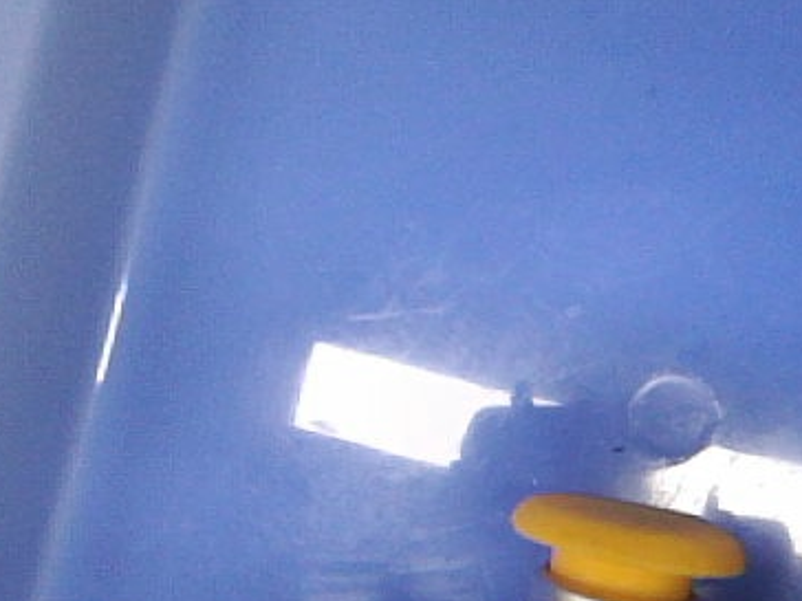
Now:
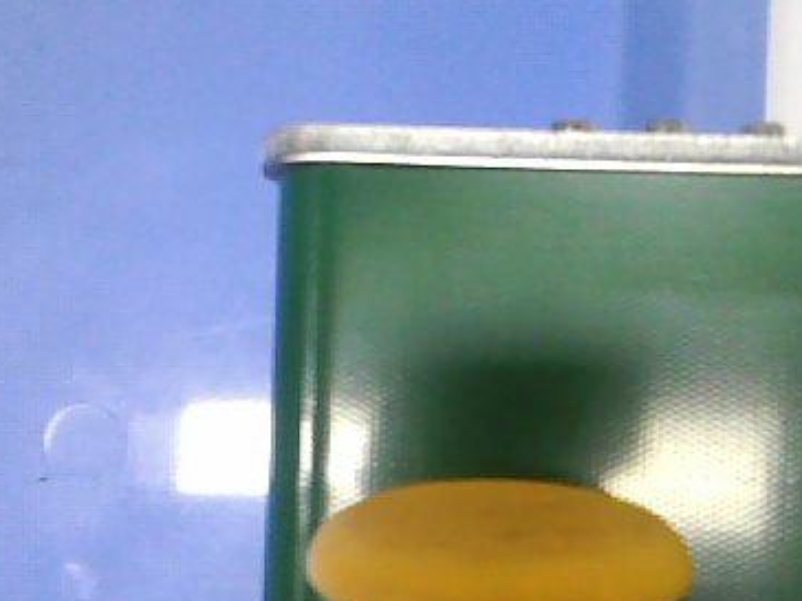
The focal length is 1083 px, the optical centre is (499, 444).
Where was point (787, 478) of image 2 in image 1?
out of view
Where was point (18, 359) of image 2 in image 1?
[620, 313]
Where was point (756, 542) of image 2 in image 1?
out of view
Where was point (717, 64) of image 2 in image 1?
out of view
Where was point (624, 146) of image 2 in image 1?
out of view
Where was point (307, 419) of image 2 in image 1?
out of view
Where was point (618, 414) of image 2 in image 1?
out of view
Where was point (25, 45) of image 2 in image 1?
out of view
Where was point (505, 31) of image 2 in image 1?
out of view
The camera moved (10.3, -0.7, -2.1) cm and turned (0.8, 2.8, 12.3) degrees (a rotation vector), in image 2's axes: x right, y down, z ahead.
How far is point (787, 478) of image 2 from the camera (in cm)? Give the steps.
Same point in image 1: out of view, so can't triangulate
Estimated depth ≈ 14.8 cm
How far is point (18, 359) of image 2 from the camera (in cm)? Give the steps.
Same point in image 1: (620, 313)
Lens distortion: small
With the camera's turn undone = (620, 313) rotated by (-0.8, -2.8, -12.3) degrees = (538, 312)
Disparity in x = 538 - 18 = 520 px
Pixels from centre = 538 - 499 = 39 px
Depth = (focal length × move right - pixels from centre × move ahead) / disparity = (1083 × 10.3 - 39 × (-2.1)) / 520 = (11154.9 - (-81.9)) / 520 = 11236.8 / 520 = 21.6 cm
